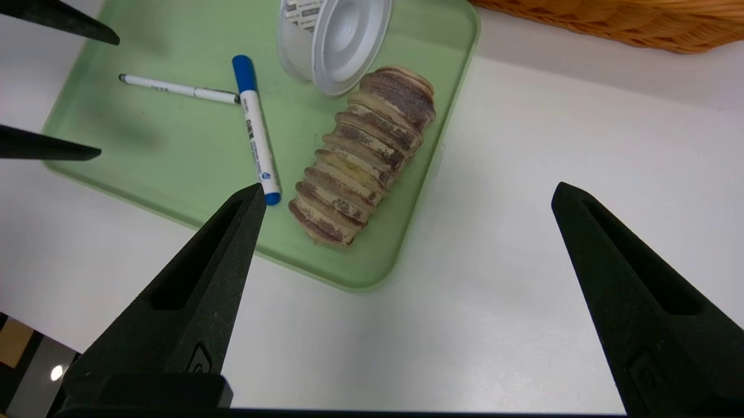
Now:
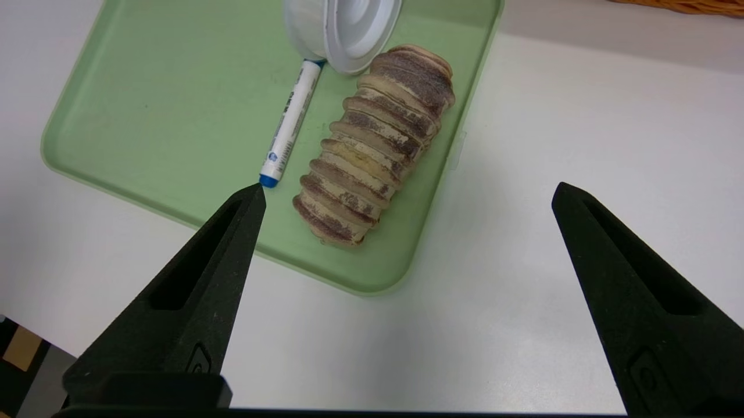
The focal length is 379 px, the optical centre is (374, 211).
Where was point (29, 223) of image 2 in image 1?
[28, 224]
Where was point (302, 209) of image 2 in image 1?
[298, 213]
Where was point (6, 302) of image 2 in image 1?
[5, 300]
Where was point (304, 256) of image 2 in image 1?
[298, 256]
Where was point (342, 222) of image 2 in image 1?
[334, 225]
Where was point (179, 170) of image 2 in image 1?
[179, 175]
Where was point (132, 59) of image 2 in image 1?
[131, 68]
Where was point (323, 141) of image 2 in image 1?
[317, 152]
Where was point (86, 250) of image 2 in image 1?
[86, 250]
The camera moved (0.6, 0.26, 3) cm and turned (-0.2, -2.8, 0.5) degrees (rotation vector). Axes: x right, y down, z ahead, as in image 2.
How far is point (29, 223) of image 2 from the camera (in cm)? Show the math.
Match in image 1: (28, 224)
Lens distortion: small
Without the rotation = (28, 224) rotated by (0.2, 2.8, -0.5) degrees = (61, 225)
Parallax in x = 61 − 29 = 32 px
Pixels from centre = 61 − 374 = -313 px
Depth = (focal length × move right − pixels from centre × move ahead) / parallax = (379 × 0.6 − (-313) × 3) / 32 = (227.4 − (-939)) / 32 = 1166.4 / 32 = 36.5 cm
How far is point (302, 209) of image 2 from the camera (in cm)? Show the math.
Match in image 1: (298, 213)
Lens distortion: small
Without the rotation = (298, 213) rotated by (0.2, 2.8, -0.5) degrees = (317, 212)
Parallax in x = 317 − 302 = 15 px
Pixels from centre = 317 − 374 = -57 px
Depth = (focal length × move right − pixels from centre × move ahead) / parallax = (379 × 0.6 − (-57) × 3) / 15 = (227.4 − (-171)) / 15 = 398.4 / 15 = 26.6 cm
